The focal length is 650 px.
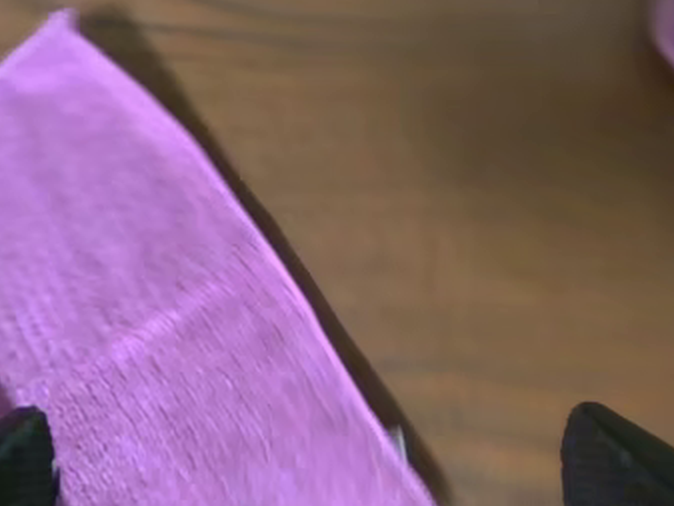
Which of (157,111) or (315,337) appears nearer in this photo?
(315,337)

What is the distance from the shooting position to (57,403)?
278mm

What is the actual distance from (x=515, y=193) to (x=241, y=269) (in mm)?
123

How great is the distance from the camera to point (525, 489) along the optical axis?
0.264m

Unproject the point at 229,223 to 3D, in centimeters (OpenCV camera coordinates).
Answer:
(-4.9, -1.4, 28.9)

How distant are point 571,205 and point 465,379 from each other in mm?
86

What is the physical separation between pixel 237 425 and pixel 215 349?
3.3 cm

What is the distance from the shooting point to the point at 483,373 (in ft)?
0.893

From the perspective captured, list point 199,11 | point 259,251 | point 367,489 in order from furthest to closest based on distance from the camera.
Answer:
point 199,11, point 259,251, point 367,489

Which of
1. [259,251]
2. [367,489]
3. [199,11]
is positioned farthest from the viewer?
[199,11]

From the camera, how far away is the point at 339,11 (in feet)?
0.997

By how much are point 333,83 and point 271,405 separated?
0.147 metres

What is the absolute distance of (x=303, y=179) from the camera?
0.292 metres

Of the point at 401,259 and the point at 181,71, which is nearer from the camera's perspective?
the point at 401,259

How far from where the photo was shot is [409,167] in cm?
28.9

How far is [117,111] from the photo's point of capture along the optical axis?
0.303 meters

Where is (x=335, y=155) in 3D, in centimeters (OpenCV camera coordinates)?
(-0.1, -4.4, 29.2)

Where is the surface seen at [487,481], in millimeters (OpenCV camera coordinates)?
(59, 90, 265)

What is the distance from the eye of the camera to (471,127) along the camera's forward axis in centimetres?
29.0

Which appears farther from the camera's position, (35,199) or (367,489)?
(35,199)

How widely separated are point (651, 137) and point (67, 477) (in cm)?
28.8

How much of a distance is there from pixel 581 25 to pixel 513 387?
6.45 inches

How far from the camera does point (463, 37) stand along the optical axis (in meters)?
0.297
